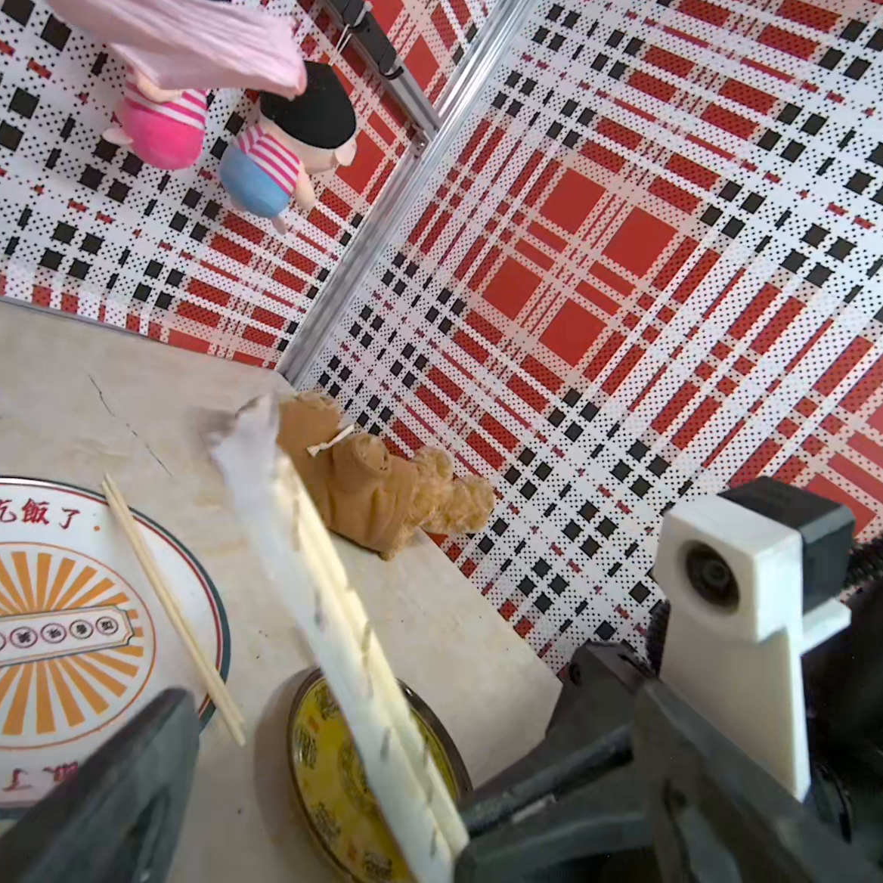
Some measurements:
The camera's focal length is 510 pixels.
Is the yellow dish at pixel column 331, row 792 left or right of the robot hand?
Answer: left
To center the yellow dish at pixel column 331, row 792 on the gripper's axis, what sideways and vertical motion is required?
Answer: 2.0 inches to the left; 9.6 inches down.
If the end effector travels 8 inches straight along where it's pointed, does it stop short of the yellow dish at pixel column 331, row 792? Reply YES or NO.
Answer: NO.
